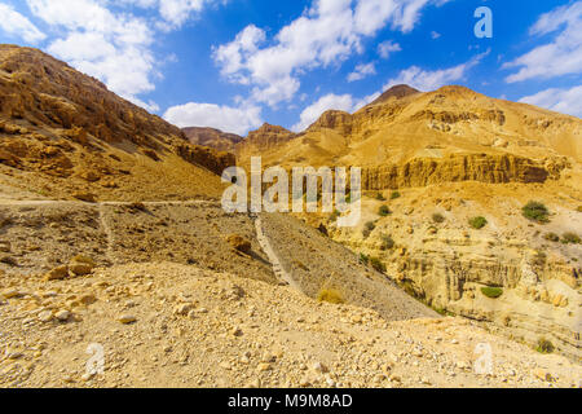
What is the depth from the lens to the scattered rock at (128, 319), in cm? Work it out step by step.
Edge pixels: (117, 319), (137, 319)
Physical span across the line of sight ≈ 37.1 cm
Span in the image = 137 − 117 = 20 px
Focal length ≈ 240 px
Depth = focal length × physical span ÷ span in the image = 240 × 37.1 ÷ 20 = 445.2 cm
